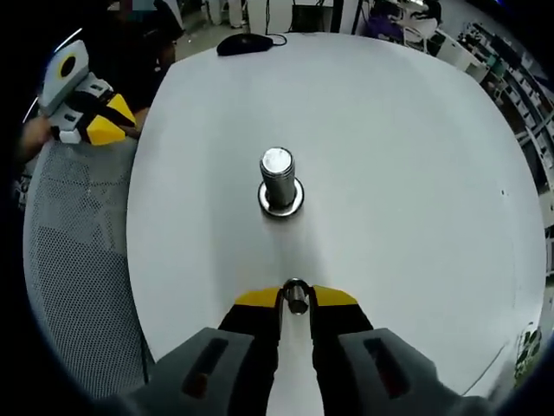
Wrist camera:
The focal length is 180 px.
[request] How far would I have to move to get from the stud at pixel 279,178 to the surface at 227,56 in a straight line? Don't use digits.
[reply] thirty-four centimetres
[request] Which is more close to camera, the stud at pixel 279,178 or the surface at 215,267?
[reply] the stud at pixel 279,178
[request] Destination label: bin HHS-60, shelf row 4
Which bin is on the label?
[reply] Bin HHS-60
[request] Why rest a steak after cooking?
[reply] Resting lets the juices settle so that less runs out when the steak is cut.
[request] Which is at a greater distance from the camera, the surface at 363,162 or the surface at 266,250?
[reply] the surface at 363,162
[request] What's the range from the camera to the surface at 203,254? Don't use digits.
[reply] fifteen centimetres
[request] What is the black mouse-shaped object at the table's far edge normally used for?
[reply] It looks like a computer mouse, which is used to move a pointer and click on a screen.
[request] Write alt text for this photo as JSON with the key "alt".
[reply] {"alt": "Wrist-camera view of a yellow-tipped gripper holding a small metal part over a white table, with a threaded metal piece standing nearby"}
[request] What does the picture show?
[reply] A gripper with yellow tips holds a small metal part above a white table where a threaded metal piece stands upright, with a cluttered room behind.
